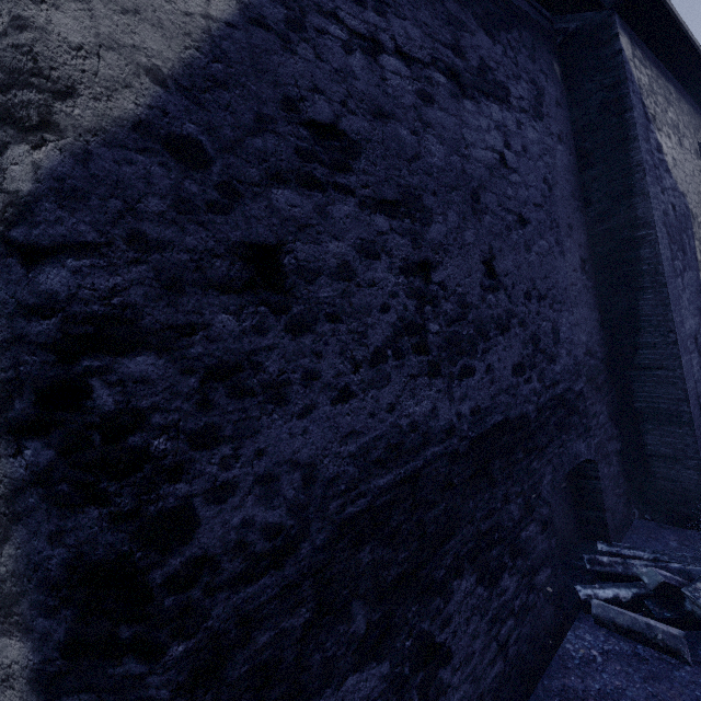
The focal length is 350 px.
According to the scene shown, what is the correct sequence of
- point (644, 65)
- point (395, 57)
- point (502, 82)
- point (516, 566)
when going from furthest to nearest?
point (644, 65)
point (502, 82)
point (516, 566)
point (395, 57)

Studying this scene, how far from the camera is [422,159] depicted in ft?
9.59

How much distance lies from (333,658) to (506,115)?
16.6 ft

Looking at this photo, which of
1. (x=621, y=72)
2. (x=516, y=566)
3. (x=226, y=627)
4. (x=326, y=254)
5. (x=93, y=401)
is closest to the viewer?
(x=93, y=401)

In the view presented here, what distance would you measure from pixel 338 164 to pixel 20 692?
324cm

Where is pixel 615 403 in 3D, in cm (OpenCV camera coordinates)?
(387, 78, 512)

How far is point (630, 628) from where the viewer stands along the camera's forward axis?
11.1ft

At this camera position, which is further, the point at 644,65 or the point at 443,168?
the point at 644,65

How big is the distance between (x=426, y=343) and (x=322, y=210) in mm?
1228

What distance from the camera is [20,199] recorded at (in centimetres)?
150

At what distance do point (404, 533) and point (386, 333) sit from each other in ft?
4.51

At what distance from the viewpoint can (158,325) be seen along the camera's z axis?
1.65 m

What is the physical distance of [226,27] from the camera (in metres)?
2.02

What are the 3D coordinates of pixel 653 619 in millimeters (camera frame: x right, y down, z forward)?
(3016, 2678, 3490)

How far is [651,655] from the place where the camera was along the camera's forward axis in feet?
10.7

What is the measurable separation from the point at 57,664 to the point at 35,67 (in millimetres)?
2594

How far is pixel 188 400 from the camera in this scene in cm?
169

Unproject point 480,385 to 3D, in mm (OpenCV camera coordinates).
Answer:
(1135, 302, 3064)

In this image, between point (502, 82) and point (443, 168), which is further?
point (502, 82)

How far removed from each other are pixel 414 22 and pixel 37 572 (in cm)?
457

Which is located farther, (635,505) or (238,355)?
(635,505)

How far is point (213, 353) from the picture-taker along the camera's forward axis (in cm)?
178

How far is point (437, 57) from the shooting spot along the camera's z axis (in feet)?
10.5
